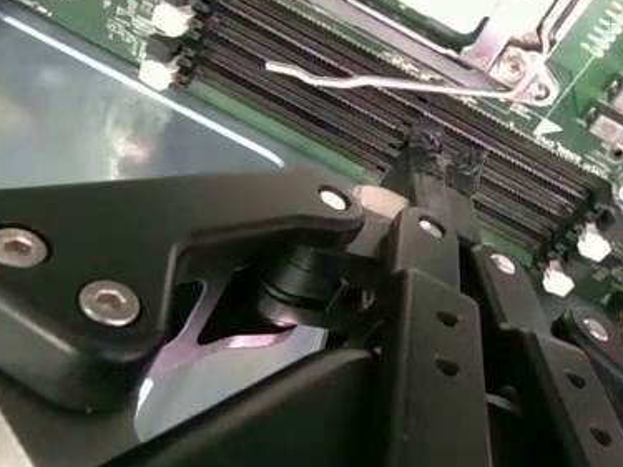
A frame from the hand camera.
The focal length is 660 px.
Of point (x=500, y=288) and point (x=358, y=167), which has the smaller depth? point (x=500, y=288)
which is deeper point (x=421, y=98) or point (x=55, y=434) point (x=421, y=98)
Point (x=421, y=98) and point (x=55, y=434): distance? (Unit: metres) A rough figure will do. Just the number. 0.16
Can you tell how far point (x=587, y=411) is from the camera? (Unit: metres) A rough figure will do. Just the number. 0.08
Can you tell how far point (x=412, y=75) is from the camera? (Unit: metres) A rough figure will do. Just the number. 0.20
